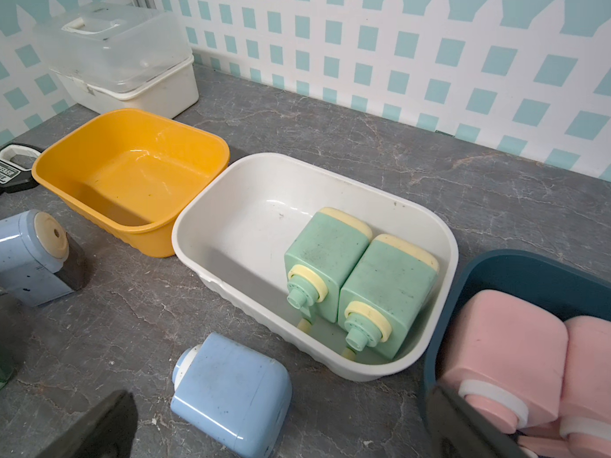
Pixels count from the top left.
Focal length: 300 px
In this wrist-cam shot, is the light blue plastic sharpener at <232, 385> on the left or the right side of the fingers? left
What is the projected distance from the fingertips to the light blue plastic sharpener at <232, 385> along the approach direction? Estimated 68 mm.
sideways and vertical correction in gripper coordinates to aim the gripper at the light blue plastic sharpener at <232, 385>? Go 30 mm to the left and 71 mm down.
